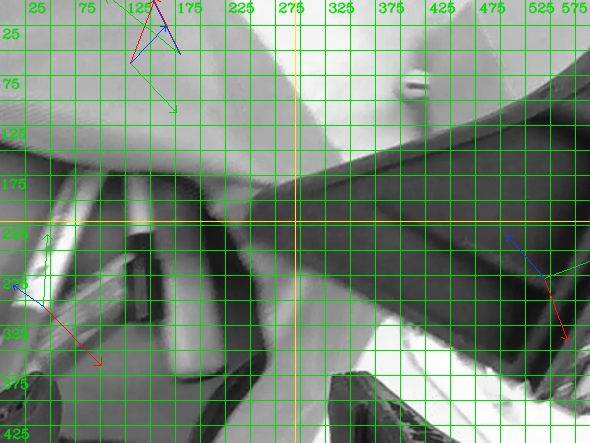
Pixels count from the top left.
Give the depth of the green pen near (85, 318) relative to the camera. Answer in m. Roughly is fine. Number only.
0.27
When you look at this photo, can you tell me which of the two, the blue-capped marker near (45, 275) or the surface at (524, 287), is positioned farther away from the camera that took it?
blue-capped marker near (45, 275)
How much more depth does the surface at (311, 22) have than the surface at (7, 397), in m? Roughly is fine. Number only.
0.44
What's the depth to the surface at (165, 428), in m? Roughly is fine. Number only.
0.28
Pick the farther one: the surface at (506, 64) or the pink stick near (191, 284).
surface at (506, 64)
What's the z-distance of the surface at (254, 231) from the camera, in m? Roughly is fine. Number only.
0.20
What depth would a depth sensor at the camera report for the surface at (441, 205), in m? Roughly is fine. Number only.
0.19
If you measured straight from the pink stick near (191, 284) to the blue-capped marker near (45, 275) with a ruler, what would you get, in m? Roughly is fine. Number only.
0.06
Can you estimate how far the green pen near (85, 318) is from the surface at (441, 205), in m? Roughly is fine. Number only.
0.15
